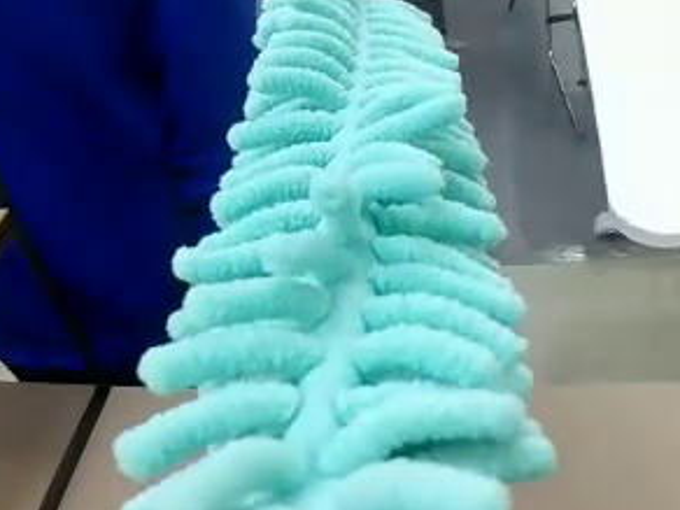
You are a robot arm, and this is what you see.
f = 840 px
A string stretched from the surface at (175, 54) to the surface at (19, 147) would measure 0.149 metres.
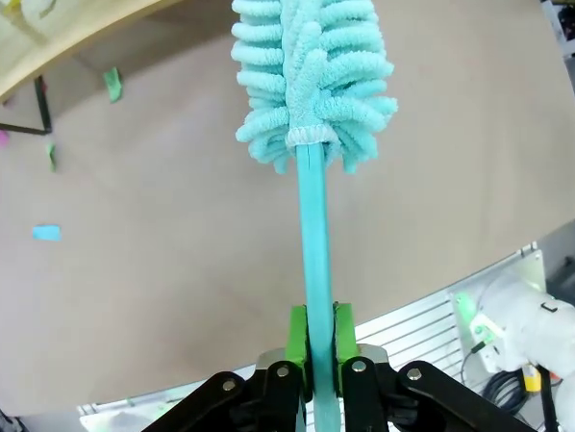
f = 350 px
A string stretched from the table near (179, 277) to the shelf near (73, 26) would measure 0.317 metres.
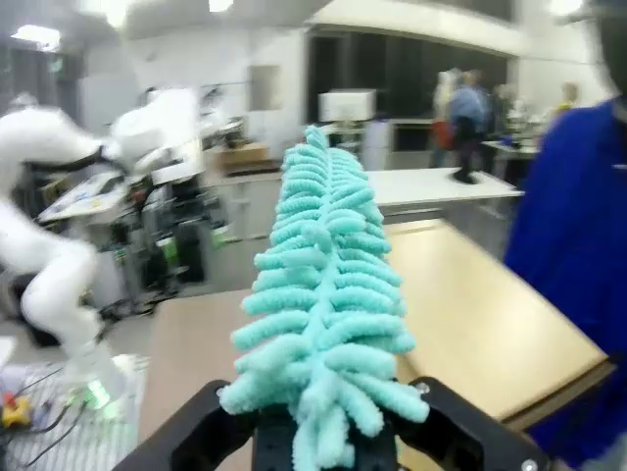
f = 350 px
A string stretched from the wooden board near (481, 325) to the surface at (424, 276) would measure 0.108 metres.
